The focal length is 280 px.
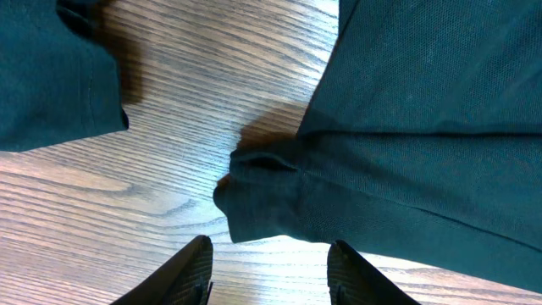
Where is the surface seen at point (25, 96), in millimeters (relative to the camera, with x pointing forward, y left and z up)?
(129, 117, 27)

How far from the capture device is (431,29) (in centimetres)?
12.3

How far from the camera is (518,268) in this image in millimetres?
186

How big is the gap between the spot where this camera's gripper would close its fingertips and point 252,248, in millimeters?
112

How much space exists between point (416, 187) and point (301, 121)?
2.90 inches

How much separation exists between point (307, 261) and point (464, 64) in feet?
0.514

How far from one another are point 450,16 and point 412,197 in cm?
9.1

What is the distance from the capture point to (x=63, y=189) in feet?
0.606

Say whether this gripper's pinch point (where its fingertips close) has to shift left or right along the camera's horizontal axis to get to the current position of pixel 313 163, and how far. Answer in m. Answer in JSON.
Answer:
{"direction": "right", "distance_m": 0.023}

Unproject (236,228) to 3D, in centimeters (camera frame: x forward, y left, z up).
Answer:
(16.7, 2.2, -4.5)

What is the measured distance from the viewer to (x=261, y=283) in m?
0.217

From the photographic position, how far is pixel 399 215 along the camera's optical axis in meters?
0.158

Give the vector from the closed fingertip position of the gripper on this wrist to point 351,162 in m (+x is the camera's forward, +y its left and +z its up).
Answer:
(0.050, -0.043, 0.029)

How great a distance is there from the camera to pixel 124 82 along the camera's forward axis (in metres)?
0.148

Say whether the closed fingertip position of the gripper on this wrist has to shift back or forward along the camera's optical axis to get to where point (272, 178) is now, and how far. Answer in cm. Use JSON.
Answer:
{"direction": "forward", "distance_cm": 5.7}

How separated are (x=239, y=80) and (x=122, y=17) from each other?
64mm

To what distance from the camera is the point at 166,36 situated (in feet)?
0.447

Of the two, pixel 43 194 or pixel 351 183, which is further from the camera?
pixel 43 194

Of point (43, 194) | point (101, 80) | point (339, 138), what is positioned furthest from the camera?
point (43, 194)

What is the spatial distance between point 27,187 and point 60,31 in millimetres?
143

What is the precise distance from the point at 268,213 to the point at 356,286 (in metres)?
0.094

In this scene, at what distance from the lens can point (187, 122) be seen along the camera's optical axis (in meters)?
0.157

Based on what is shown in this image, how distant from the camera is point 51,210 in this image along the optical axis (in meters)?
0.194

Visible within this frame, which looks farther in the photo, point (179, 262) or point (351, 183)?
point (351, 183)

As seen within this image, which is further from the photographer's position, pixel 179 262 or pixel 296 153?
pixel 296 153

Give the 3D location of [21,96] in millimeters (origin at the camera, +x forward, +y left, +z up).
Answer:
(130, 119, 27)

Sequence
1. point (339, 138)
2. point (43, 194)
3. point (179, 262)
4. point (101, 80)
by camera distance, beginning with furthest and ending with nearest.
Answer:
point (43, 194), point (339, 138), point (101, 80), point (179, 262)
